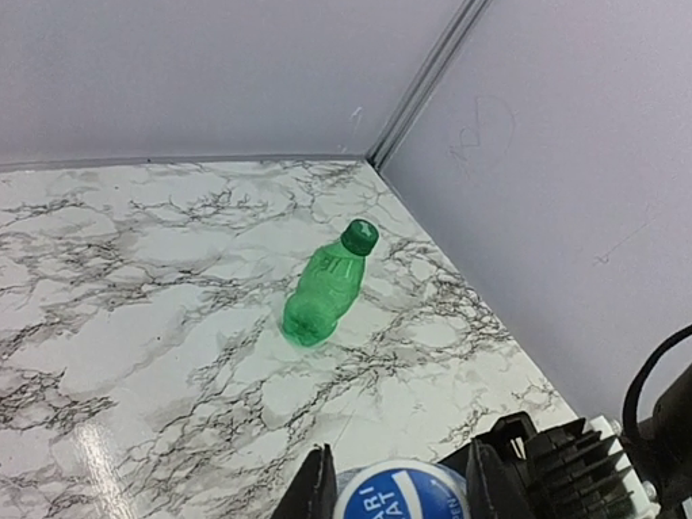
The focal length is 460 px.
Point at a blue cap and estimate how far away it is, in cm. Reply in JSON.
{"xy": [401, 511], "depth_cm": 8.1}
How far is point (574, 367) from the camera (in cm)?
69.6
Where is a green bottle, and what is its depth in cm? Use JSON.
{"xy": [320, 298], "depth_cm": 44.6}
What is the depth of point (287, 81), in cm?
64.8
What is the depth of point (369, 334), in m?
0.552
